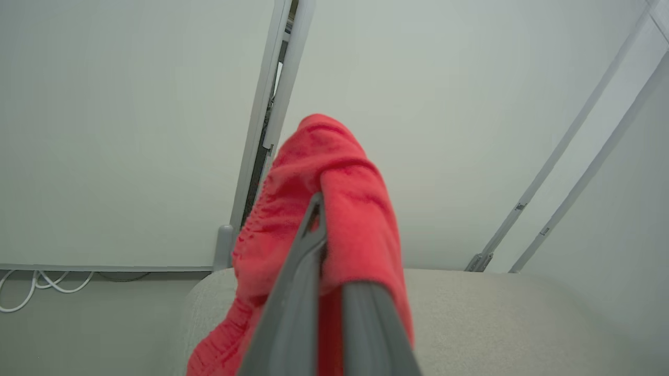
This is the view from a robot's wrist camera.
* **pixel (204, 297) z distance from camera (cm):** 41.5
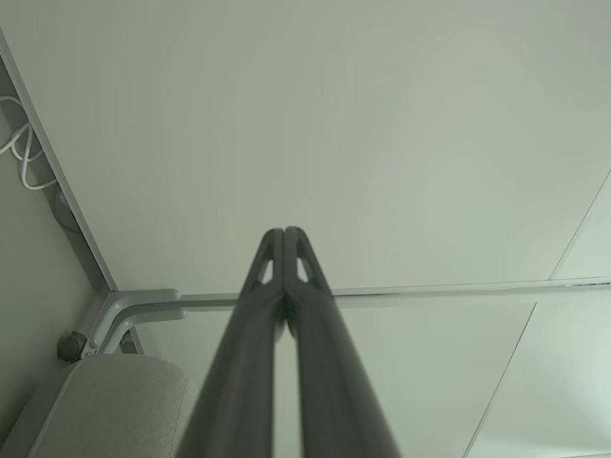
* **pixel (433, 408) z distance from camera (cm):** 130.7
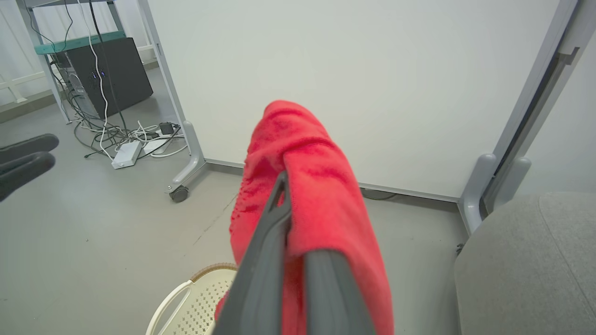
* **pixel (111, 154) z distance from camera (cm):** 116.7
